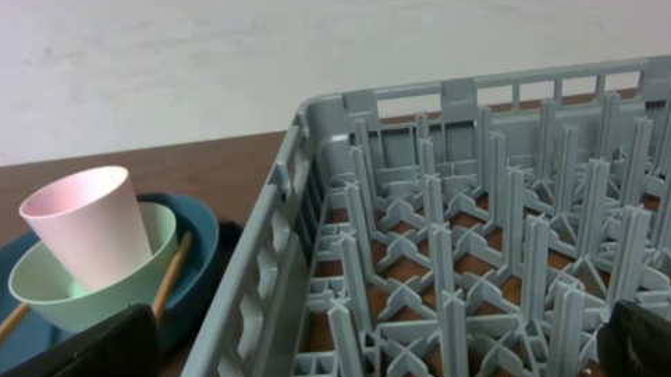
Distance from the jaw tips to the cup at (81, 213) along the approach axis? Reply in plain English. 7.9 inches along the approach axis.
Is the target, the cup at (81, 213), left or right of where the fingers are? Reply in plain English. Left, as far as I can tell.
